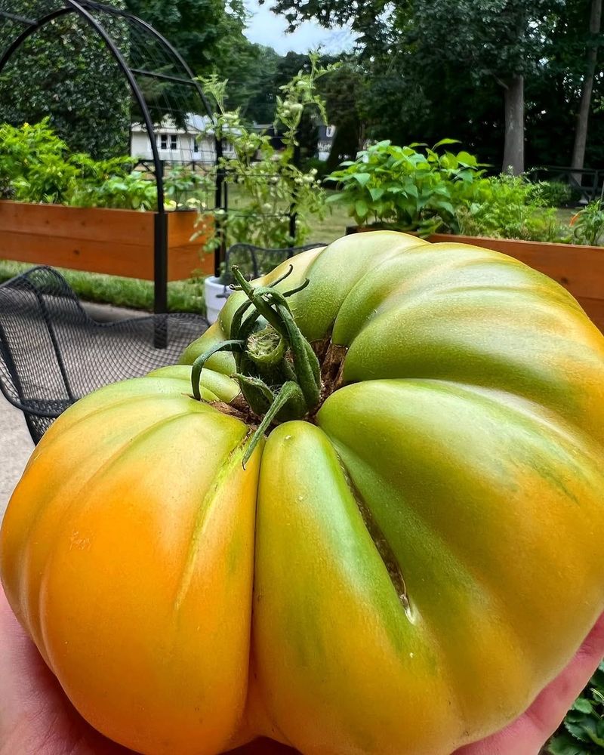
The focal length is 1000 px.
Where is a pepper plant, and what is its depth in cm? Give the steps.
Location: (406, 186)
Edges: (329, 198), (479, 180)
Size in the image = √((479 − 329)² + (198 − 180)²) = 151 px
Physical size ≈ 68.5 cm
Depth = focal length × physical size ÷ size in the image = 1000 × 68.5 ÷ 151 = 453.6 cm
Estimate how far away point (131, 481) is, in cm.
248.6
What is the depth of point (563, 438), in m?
2.521
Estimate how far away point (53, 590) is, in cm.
249.4
